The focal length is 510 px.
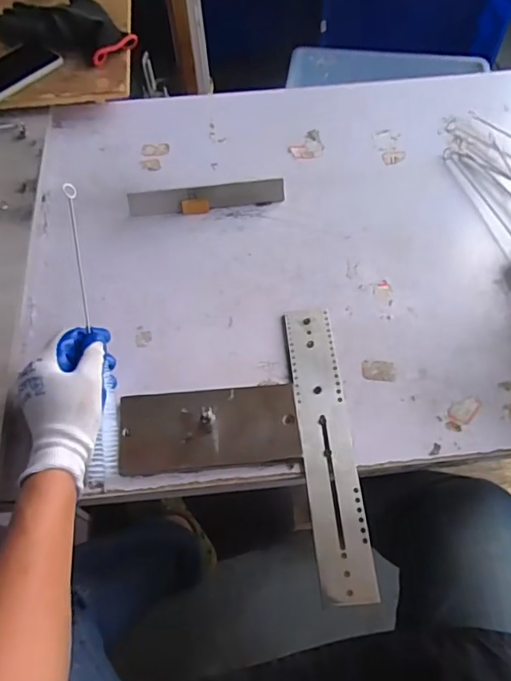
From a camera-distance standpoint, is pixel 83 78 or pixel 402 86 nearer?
pixel 83 78

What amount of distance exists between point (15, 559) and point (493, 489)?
0.50m

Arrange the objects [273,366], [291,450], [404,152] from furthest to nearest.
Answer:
1. [404,152]
2. [273,366]
3. [291,450]

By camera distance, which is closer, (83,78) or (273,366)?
(273,366)

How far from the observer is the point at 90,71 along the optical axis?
0.76 metres

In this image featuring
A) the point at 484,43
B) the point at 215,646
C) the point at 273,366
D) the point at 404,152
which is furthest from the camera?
the point at 484,43

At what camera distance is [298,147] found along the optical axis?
734 mm

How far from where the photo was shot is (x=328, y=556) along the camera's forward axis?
456 millimetres

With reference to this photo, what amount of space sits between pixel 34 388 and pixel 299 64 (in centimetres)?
157.3

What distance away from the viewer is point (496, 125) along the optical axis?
0.74 metres

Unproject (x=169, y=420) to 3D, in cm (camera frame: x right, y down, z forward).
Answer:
(-8.6, 8.0, 51.0)

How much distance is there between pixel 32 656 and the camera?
1.070 feet

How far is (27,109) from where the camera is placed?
73.7 cm

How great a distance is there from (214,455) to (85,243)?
12.11 inches

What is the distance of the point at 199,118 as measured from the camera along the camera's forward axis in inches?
30.33

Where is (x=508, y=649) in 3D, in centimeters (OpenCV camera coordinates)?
(23.1, 28.1, 46.5)

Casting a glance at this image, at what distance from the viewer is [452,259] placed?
2.066 feet

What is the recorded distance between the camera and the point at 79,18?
75.7cm

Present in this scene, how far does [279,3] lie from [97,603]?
1739mm

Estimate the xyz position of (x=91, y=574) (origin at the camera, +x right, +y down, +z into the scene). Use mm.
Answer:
(-193, 276, 602)

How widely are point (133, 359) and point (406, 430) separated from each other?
0.30 m

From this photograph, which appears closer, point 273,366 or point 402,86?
point 273,366

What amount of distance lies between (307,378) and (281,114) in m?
0.44
